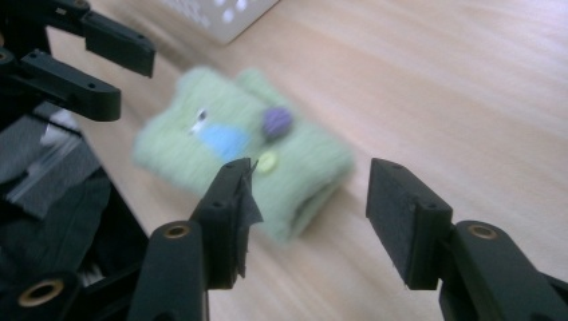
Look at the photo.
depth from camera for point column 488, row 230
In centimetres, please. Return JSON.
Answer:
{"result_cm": 6.6}
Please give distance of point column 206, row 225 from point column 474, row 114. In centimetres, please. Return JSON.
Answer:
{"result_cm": 16.2}
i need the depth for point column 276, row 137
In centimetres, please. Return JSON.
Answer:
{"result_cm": 13.8}
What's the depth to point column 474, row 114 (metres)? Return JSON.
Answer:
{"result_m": 0.162}
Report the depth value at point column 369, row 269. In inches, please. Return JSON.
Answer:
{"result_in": 5.6}
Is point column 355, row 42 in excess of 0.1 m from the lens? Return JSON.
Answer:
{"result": true}
